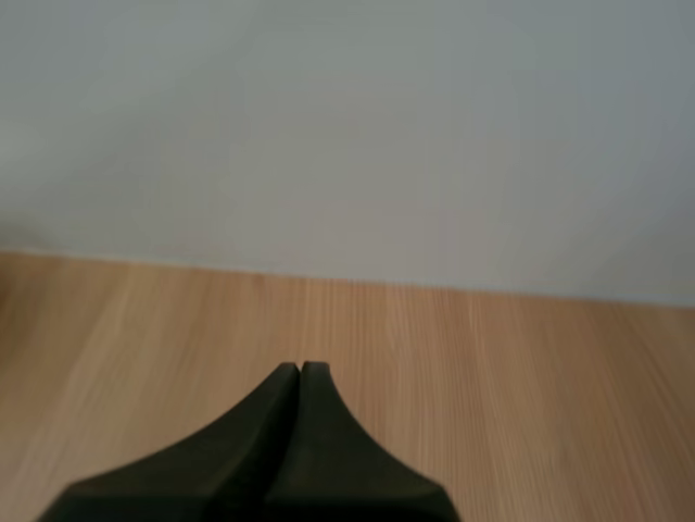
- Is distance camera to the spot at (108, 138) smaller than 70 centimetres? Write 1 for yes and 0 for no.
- 1
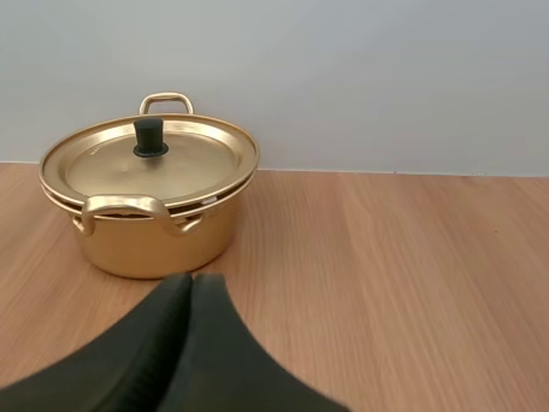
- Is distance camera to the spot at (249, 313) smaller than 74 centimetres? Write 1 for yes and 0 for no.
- 1
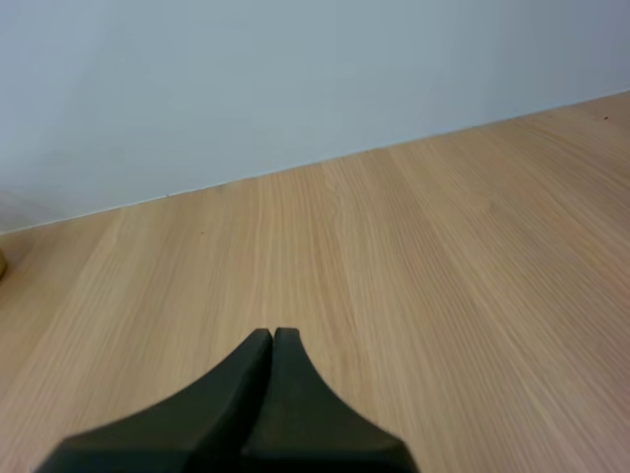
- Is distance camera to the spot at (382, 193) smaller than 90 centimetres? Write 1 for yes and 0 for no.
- 1
